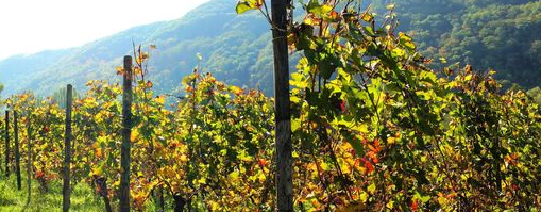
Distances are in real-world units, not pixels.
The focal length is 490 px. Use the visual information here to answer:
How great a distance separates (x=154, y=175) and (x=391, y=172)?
19.6ft

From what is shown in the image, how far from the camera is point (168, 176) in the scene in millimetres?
8574

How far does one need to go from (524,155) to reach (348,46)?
6966mm

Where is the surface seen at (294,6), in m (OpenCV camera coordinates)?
(0.14, -0.55, 2.72)

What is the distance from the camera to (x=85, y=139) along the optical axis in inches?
705

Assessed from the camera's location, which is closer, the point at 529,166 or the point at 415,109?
the point at 415,109

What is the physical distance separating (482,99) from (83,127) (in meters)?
13.3

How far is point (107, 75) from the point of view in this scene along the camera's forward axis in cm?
1131

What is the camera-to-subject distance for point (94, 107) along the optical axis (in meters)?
13.2

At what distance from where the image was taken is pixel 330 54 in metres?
2.46

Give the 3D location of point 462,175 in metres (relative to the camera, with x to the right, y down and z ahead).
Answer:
(2.59, 0.93, 6.37)

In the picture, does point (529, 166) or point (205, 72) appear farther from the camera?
point (205, 72)

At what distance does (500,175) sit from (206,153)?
5612mm

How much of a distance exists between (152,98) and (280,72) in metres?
7.29

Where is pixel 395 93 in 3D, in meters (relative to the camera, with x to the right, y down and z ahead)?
(0.75, -0.08, 2.86)

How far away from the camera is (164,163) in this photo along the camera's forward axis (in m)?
9.82

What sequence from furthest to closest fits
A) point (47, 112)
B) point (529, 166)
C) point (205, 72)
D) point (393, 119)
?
point (47, 112), point (205, 72), point (529, 166), point (393, 119)

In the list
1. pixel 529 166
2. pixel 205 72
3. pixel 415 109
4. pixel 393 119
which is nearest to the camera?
pixel 415 109

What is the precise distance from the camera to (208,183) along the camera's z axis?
34.6 feet

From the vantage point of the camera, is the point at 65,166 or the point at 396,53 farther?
the point at 65,166

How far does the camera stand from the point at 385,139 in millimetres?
3985

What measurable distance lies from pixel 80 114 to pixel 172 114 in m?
6.11

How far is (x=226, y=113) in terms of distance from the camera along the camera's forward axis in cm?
1023
